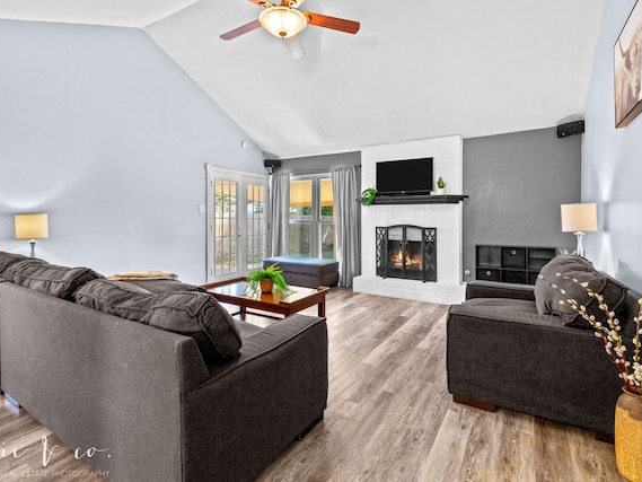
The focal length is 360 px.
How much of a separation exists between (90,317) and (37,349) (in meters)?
0.65

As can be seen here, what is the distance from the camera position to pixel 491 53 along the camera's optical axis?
399cm

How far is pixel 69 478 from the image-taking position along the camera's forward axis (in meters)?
1.59

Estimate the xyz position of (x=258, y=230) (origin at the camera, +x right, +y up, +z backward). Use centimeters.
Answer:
(-124, 20, -712)

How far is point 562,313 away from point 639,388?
0.47 metres

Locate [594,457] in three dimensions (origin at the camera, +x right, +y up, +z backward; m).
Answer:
(1.34, -1.07, -1.83)

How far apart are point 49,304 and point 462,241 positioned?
513 centimetres

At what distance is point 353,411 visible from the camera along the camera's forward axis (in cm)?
222

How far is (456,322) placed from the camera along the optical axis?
7.51 ft

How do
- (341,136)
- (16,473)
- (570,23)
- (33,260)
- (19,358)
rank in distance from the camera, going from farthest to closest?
(341,136) > (570,23) > (33,260) > (19,358) > (16,473)

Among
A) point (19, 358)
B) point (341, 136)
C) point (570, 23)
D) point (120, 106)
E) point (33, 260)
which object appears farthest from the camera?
point (341, 136)

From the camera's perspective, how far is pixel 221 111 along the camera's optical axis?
6078 millimetres

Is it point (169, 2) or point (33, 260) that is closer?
point (33, 260)

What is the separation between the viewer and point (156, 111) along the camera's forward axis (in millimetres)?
5011

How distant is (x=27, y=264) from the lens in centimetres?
224

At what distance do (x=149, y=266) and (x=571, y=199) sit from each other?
5.76 m

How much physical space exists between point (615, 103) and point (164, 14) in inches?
176

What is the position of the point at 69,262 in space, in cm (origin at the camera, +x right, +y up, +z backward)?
(-293, -25, -409)

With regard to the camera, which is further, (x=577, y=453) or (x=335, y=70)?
(x=335, y=70)

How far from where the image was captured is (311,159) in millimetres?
6916

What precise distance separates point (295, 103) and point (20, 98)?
132 inches

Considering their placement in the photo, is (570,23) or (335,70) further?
(335,70)

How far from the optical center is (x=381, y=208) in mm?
5943
